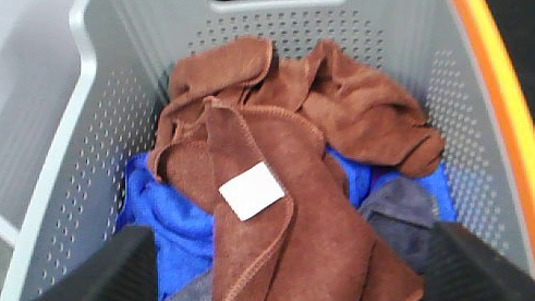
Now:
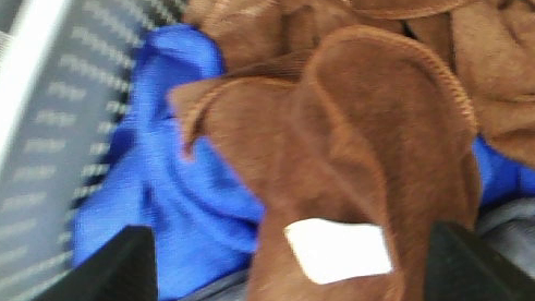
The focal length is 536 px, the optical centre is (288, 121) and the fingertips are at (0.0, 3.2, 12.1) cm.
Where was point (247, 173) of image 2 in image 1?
[200, 199]
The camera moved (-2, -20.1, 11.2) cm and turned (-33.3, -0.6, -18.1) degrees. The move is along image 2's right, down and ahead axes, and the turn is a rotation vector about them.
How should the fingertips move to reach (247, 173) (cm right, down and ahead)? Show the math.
In image 1: (200, 199)
Lens distortion: small
Without the rotation = (200, 199) rotated by (33.3, 0.6, 18.1) degrees = (228, -159)
Parallax in y = -159 − 173 = -332 px
Pixels from centre = -159 − 121 = -280 px
Depth = (focal length × move down − pixels from centre × move ahead) ÷ parallax = (536 × (-20.1) − (-280) × 11.2) ÷ (-332) = (-10773.6 − (-3136)) ÷ (-332) = -7637.6 ÷ (-332) = 23.0 cm
Right of the camera = (x − centre x) × depth ÷ focal length = (247 − 288) × 23.0 ÷ 536 = -1.8 cm
Down from the camera = (y − centre y) × depth ÷ focal length = (173 − 121) × 23.0 ÷ 536 = 2.2 cm
Offset = (right, down, depth) − fingertips = (-1.8, 2.2, 23.0) − (0.0, 3.2, 12.1) = (-1.8, -1.0, 10.9) cm
Between the fingers? no
